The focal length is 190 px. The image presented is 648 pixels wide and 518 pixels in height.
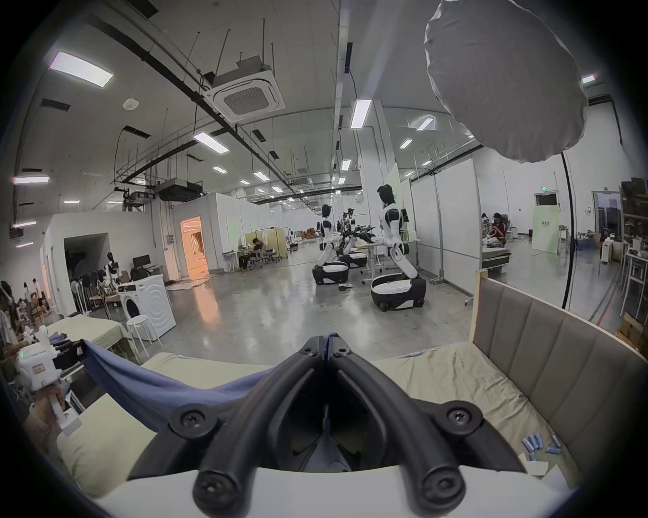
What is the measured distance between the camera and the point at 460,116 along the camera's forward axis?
62.4cm

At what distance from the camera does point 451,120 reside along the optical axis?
17.384 feet

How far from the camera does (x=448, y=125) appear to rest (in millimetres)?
5602

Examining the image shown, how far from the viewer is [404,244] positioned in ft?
7.67

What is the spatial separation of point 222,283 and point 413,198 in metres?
5.51

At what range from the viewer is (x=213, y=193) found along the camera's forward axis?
20.946 feet

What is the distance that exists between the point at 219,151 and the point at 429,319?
17.773 ft

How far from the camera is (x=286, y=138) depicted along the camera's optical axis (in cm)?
663.3

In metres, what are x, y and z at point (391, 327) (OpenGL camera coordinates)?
(0.731, -0.744, -1.926)

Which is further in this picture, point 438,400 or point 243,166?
point 243,166

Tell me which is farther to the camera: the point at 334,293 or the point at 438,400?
the point at 334,293

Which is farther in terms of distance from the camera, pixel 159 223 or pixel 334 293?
pixel 159 223

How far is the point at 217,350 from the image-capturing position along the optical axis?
1.79 meters

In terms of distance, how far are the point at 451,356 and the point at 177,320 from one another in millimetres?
3718

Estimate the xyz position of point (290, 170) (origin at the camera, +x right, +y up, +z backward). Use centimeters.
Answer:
(-154.5, 415.6, -825.4)

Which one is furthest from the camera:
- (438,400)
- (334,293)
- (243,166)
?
(243,166)

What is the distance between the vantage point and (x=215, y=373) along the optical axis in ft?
2.61

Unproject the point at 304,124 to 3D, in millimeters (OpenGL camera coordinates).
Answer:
(-720, 5003, -6007)

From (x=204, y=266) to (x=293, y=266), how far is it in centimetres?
400.5

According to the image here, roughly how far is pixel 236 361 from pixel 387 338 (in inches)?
59.92

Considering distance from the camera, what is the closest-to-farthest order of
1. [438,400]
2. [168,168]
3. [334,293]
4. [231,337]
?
1. [438,400]
2. [231,337]
3. [334,293]
4. [168,168]

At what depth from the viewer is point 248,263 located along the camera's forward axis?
23.246 ft

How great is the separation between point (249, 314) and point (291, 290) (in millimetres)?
1151
